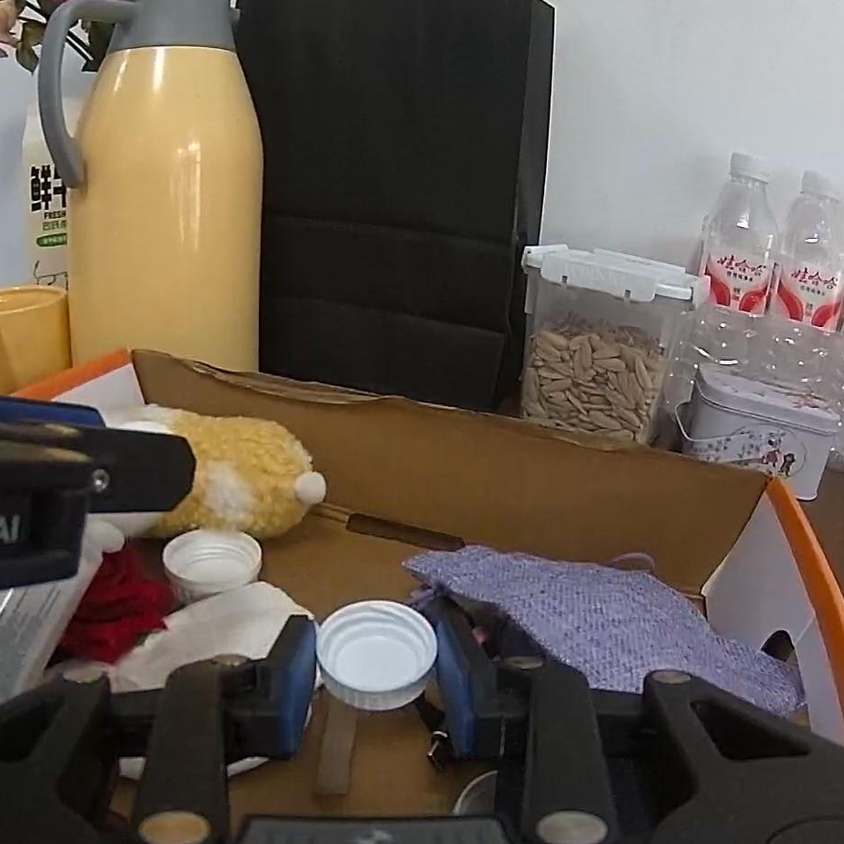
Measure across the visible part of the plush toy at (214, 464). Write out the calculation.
True size ≈ 4.9 cm
Opposite edges: (213, 529), (215, 416)
Size in pixels = √((215 − 213)² + (529 − 416)²) = 113 px
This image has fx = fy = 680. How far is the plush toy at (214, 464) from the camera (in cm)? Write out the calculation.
Depth = focal length × true size ÷ size in pixels = 680 × 4.9 ÷ 113 = 29.5 cm
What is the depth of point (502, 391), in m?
0.496
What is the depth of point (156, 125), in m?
0.360
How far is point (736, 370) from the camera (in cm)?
44.6
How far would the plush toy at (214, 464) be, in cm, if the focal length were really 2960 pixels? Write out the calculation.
Depth = focal length × true size ÷ size in pixels = 2960 × 4.9 ÷ 113 = 128.4 cm
